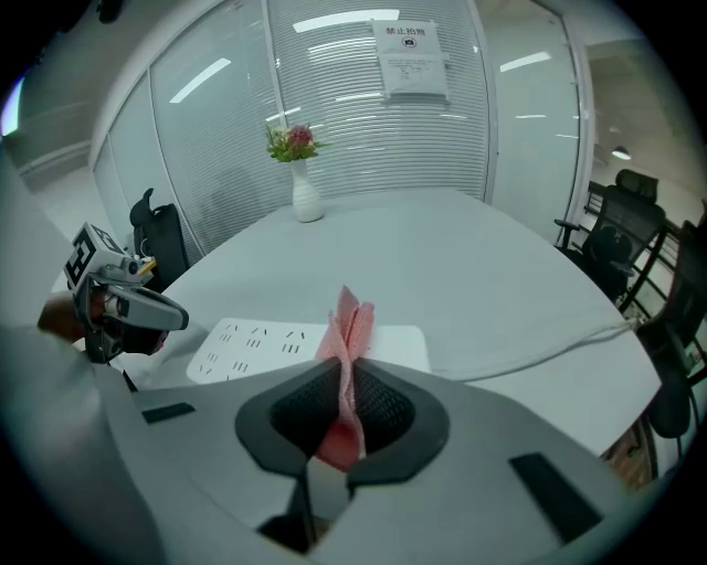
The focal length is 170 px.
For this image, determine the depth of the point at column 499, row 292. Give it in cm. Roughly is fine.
~18 cm
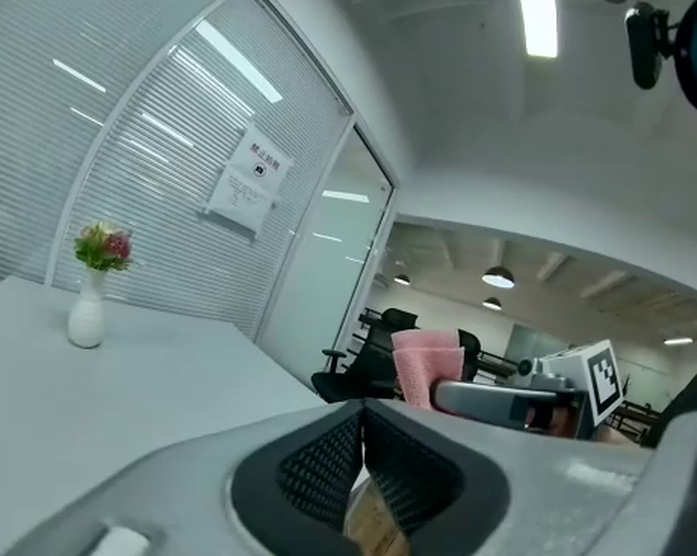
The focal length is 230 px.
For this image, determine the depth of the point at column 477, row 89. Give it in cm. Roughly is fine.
~189 cm
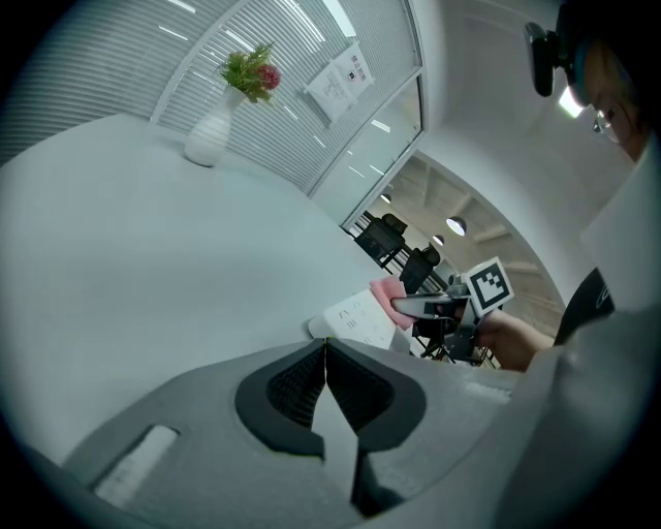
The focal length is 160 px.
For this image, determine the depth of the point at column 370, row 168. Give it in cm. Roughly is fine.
~162 cm
